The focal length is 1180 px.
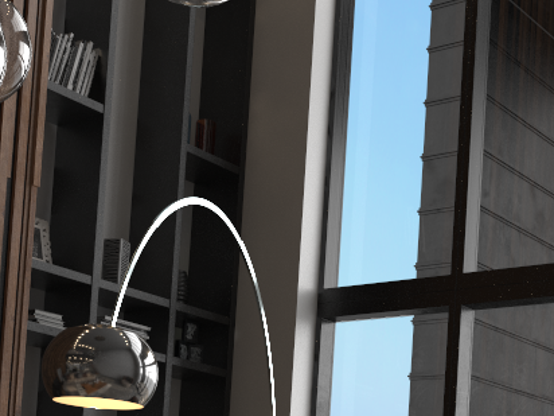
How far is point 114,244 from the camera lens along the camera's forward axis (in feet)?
19.7

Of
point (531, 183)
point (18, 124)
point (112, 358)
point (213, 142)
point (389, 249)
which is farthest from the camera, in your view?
point (213, 142)

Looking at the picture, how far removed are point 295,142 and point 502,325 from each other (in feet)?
5.06

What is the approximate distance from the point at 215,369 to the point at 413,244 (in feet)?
4.00

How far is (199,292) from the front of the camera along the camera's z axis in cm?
657

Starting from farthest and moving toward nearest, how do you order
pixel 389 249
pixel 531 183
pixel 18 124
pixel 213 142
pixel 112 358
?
1. pixel 213 142
2. pixel 389 249
3. pixel 531 183
4. pixel 18 124
5. pixel 112 358

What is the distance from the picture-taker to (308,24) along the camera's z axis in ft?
21.7

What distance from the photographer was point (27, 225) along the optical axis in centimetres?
526

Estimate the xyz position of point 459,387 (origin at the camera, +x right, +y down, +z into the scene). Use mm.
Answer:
(870, 833, 5599)

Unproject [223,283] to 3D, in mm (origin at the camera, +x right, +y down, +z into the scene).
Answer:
(-287, 401, 6473)

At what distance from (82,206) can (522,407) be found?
7.52 feet

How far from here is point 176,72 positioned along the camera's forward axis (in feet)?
21.1

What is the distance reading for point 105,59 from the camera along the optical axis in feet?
19.7

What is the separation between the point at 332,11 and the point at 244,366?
1.95 metres

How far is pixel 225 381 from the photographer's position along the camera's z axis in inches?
247

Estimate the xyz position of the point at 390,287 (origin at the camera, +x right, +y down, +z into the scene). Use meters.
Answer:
(0.57, 0.39, 6.00)

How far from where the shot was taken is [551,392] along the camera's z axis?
211 inches

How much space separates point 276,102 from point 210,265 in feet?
3.04

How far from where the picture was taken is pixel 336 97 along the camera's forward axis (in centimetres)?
659

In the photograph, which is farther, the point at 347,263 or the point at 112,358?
the point at 347,263

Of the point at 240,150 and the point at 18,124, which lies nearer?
the point at 18,124

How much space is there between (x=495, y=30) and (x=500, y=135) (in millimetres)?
542

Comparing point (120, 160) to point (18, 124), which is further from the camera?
point (120, 160)
